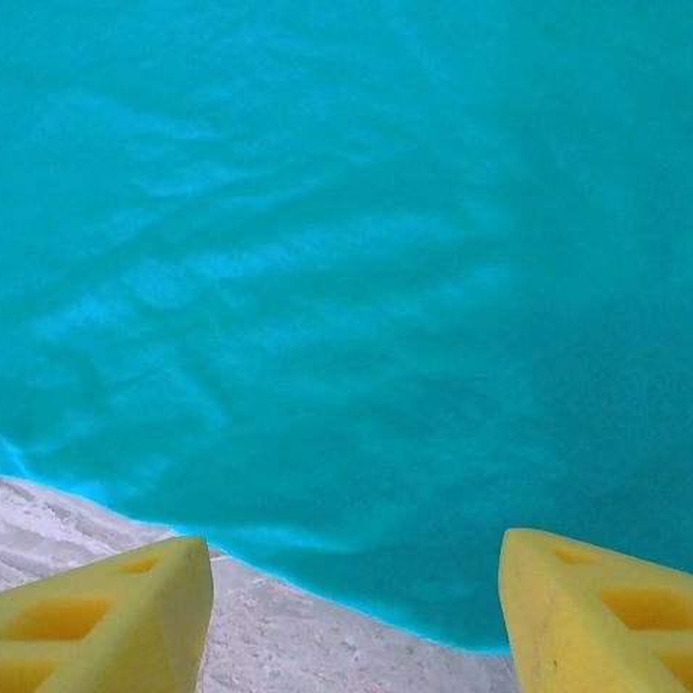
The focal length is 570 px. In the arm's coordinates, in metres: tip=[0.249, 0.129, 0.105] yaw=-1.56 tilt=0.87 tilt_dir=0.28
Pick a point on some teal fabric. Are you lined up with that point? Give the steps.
Teal fabric: at (342, 289)
Going straight down, the gripper lands at: (442, 565)
Gap right in the image: about -0.030 m
Gap up in the image: about 0.097 m
Image right, in the arm's axes = (cos(yaw), sin(yaw)) = (cos(-1.56), sin(-1.56)) = (0.011, -1.000)
Image up, in the arm's axes = (-sin(yaw), cos(yaw)) = (1.000, 0.011)
Move = gap right * image right + gap up * image up = -0.030 * (0.011, -1.000) + 0.097 * (1.000, 0.011) = (0.097, 0.031) m
Target = tip + move = (0.249, 0.129) + (0.097, 0.031) = (0.346, 0.160) m
Length of the move = sqrt(0.097^2 + 0.031^2) = 0.102 m
Lined up (within 0.02 m)? 0.102 >= 0.02, so no
